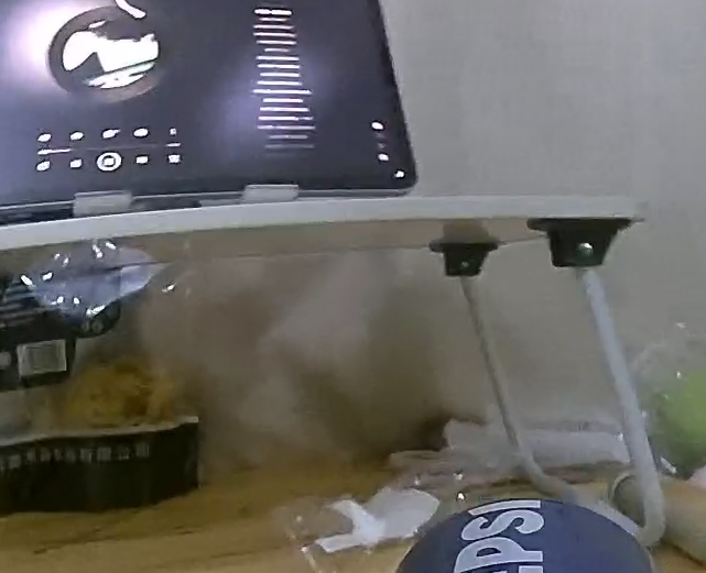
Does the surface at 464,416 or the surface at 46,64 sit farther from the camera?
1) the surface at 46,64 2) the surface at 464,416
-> 2)
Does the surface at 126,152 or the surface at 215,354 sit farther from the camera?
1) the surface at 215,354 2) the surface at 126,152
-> 1)
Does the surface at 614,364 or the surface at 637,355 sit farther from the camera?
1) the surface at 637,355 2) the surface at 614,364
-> 1)
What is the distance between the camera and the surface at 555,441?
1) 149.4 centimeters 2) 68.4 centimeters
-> 2)
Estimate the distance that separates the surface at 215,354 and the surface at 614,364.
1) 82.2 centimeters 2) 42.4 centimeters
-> 2)
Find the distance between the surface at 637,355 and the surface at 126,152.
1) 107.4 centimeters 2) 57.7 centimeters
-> 2)
